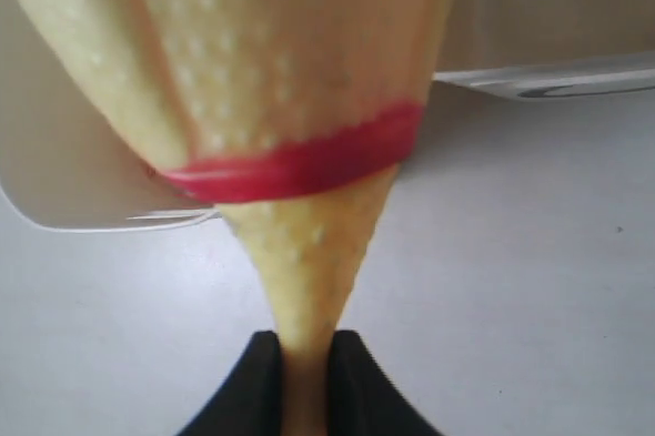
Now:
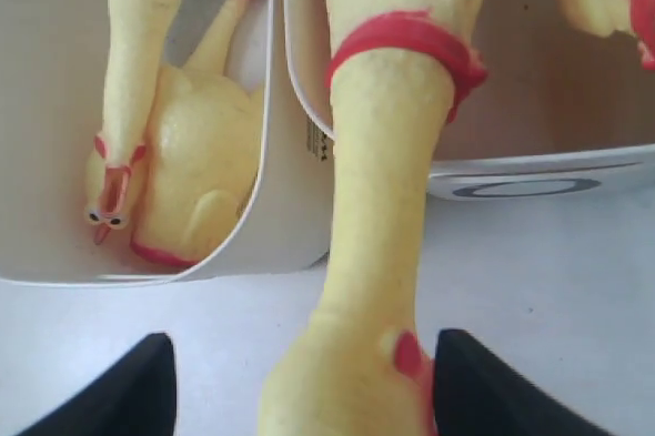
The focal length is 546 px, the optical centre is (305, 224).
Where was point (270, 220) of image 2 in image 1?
hidden
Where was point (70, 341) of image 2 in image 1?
[144, 264]
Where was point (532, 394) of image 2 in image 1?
on the gripper
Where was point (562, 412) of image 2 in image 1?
on the gripper
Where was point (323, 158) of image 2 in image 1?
hidden
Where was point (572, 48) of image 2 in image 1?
out of view
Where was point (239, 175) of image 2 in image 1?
hidden
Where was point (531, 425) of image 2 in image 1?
on the gripper
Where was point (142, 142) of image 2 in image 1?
hidden
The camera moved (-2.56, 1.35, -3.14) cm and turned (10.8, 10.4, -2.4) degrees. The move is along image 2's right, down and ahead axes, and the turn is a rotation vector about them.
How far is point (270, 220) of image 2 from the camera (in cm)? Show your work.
Match in image 1: hidden, so can't triangulate
Depth ≈ 22.5 cm
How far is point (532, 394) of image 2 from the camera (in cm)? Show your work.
Match in image 1: it moves with the camera, so can't triangulate
Depth ≈ 8.8 cm
